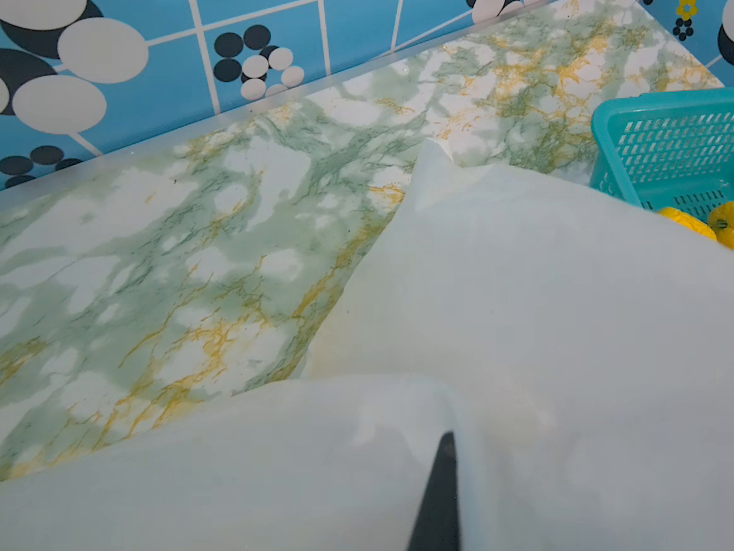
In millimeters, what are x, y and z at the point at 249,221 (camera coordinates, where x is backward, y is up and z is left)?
(-389, 46, 95)

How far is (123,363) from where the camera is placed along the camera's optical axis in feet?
1.157

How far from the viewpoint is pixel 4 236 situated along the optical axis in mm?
385

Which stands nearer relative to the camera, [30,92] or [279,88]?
[30,92]

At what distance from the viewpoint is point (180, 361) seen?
352 millimetres

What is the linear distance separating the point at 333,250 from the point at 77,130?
235 millimetres

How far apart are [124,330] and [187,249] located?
0.066 m

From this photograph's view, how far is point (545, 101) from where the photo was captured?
1.435 ft

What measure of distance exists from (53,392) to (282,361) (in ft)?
0.468

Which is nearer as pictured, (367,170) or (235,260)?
(235,260)

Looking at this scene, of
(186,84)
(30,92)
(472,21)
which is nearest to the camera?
(30,92)

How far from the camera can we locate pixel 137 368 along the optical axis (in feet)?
1.152

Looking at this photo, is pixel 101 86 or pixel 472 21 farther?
pixel 472 21

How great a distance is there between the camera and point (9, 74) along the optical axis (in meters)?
0.348

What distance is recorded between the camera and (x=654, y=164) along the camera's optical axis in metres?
0.370

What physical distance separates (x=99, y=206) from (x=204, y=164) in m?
0.081

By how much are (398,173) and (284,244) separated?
0.395 ft

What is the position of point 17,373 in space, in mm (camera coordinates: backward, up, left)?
(-352, -56, 224)

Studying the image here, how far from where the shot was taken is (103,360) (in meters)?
0.354

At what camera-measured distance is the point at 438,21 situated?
478 mm

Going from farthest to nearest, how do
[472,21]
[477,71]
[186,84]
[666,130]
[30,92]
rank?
[472,21] > [477,71] > [186,84] > [30,92] > [666,130]

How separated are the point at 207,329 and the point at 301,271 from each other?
7.7 cm

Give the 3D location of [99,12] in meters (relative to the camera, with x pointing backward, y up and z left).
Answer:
(-0.334, 0.180, 0.190)
